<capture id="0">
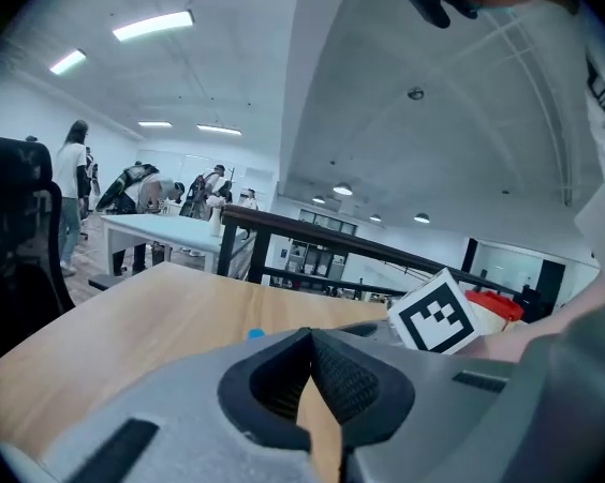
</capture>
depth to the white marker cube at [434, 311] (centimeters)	10.6
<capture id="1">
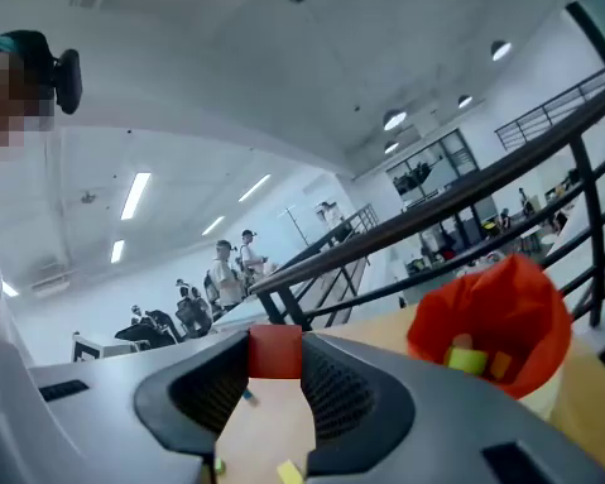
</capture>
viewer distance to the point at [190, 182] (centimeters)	401.0
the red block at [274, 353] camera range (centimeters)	9.7
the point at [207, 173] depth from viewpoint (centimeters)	415.9
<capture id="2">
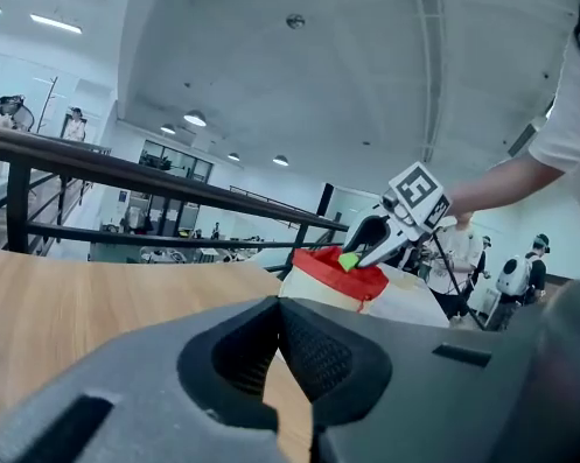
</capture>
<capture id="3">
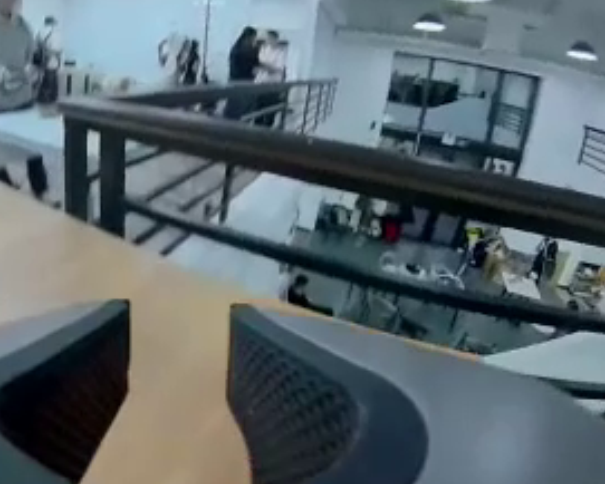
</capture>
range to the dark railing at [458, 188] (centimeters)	57.9
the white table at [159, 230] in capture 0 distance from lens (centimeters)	87.3
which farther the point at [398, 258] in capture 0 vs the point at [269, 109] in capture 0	point at [269, 109] in capture 0
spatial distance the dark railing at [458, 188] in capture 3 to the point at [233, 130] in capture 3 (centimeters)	40.9
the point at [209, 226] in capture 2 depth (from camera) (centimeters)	663.9
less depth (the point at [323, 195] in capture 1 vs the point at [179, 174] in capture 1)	point at [179, 174] in capture 1
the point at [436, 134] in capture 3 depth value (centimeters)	686.0
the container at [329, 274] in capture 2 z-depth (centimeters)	28.0
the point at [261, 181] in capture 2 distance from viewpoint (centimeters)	653.1
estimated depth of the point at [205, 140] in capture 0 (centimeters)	417.1
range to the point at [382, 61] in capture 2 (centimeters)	175.9
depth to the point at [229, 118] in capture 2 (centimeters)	455.8
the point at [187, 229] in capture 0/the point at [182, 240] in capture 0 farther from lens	point at [187, 229] in capture 0
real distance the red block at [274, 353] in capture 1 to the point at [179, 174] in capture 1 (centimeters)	463.3
